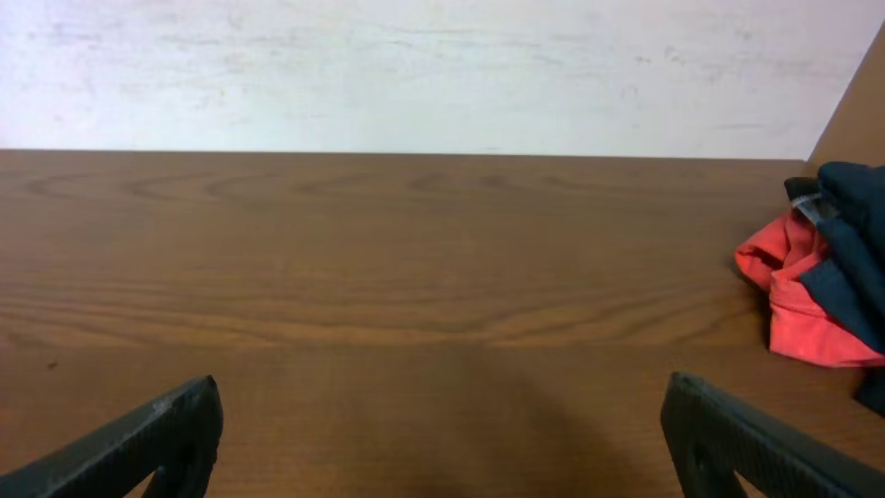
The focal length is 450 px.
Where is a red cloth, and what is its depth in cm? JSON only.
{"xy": [784, 249], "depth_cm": 36.2}
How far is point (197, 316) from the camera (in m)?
0.345
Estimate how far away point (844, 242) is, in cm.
29.8
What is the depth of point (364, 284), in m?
0.382
